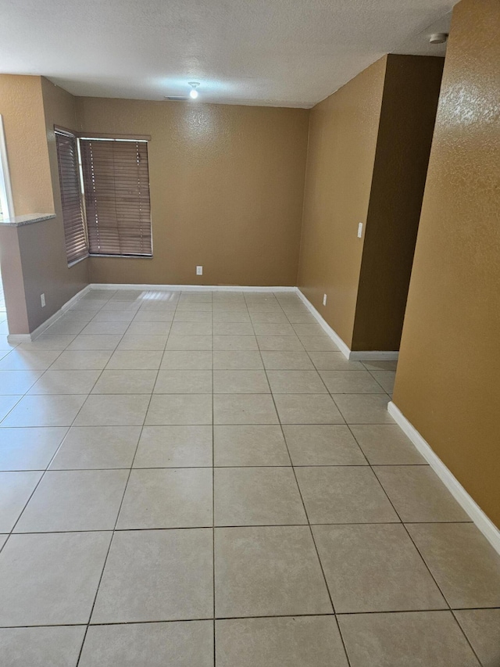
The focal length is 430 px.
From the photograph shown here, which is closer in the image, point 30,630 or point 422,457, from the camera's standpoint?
point 30,630

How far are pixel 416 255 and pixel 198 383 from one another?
1.70m

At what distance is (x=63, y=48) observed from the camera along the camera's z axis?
304cm

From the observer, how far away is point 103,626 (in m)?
1.43

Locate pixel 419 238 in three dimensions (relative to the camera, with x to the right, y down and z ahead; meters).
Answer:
(0.99, -0.56, 2.52)

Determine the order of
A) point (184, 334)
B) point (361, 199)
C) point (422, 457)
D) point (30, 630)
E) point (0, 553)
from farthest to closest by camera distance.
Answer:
point (184, 334) > point (361, 199) > point (422, 457) > point (0, 553) > point (30, 630)

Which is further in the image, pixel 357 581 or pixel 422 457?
pixel 422 457

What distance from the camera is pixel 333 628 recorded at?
1.45 metres

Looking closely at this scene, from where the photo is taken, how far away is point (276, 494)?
2.07m

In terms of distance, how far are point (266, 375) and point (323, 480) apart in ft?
4.10

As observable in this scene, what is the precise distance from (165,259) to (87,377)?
9.00ft

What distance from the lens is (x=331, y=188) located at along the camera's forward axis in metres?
4.27

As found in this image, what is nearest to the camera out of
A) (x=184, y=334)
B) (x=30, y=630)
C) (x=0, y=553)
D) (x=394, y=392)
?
(x=30, y=630)

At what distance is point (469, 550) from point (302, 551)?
2.29ft

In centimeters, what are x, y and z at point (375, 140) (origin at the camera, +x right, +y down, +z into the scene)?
(91, -141, 313)

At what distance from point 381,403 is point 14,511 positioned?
2255mm

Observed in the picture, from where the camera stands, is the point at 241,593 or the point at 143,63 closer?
the point at 241,593

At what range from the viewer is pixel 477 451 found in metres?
1.92

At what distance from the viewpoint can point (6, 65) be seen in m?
3.50

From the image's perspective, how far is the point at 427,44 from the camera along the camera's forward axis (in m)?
2.71

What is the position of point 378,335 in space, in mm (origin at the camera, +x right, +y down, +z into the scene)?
(1087, 13, 3635)

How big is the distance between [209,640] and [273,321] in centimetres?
346

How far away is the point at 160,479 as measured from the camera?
2.13 meters
